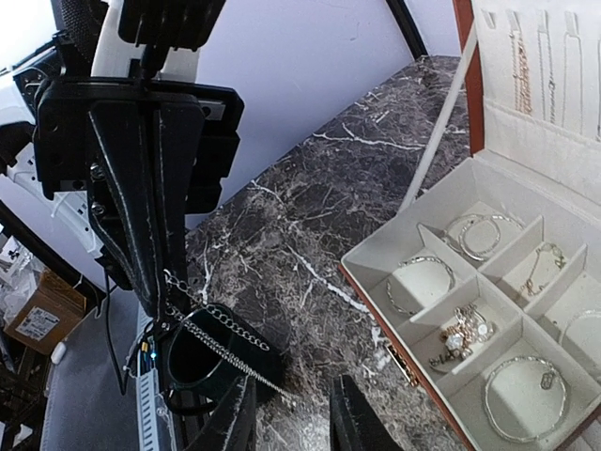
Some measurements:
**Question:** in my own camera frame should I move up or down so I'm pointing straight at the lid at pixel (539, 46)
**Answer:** up

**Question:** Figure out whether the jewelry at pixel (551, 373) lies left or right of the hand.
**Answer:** right

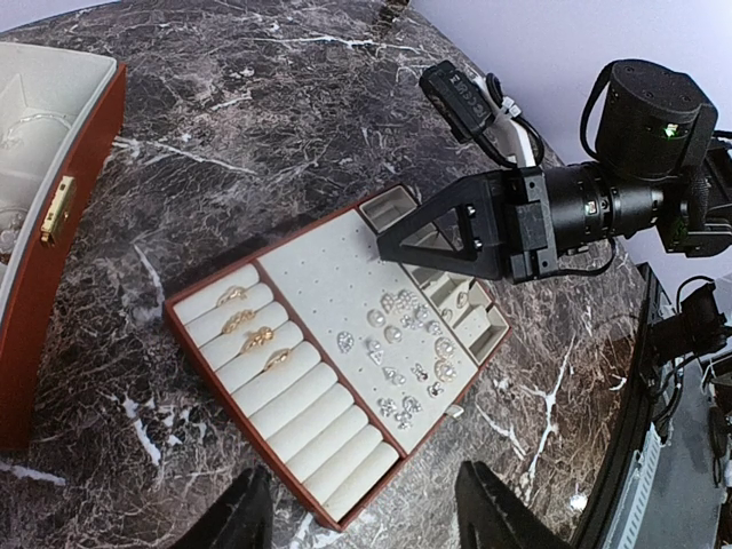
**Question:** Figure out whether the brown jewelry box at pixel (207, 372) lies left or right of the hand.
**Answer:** left

